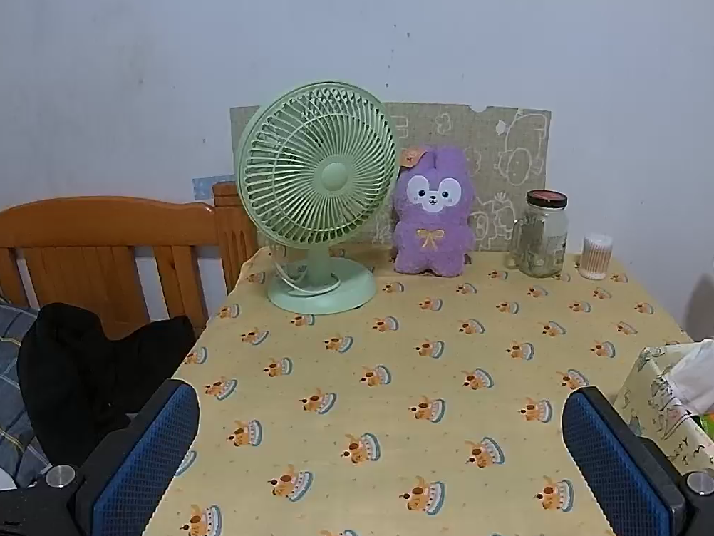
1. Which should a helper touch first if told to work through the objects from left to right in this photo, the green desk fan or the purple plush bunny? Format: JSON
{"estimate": "the green desk fan"}
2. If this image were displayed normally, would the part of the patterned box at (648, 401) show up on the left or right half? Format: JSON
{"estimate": "right"}
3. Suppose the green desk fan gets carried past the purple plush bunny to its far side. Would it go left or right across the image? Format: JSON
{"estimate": "right"}
